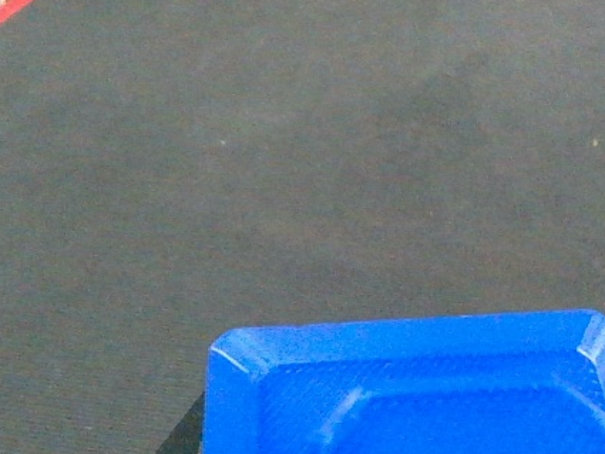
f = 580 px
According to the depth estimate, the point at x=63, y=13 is 0.753 m from the camera.
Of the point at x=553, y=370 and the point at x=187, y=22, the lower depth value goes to the point at x=553, y=370.
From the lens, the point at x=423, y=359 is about 0.064 m away.
